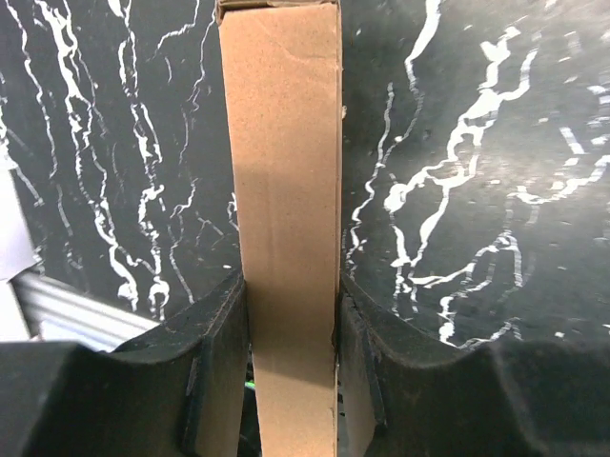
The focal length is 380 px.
Operator: Please determine how far apart the spot at (x=436, y=252) and the spot at (x=560, y=287) are.
[A] 7.8 centimeters [B] 13.4 centimeters
Robot: [A]
Operator: Estimate the distance that separates the spot at (x=141, y=287) and the spot at (x=326, y=17).
[A] 34.6 centimeters [B] 55.2 centimeters
Robot: [A]
Operator: How far does the spot at (x=111, y=186) lie from the point of view of this shot?
[A] 15.5 centimeters [B] 7.6 centimeters [C] 32.0 centimeters
Robot: [C]
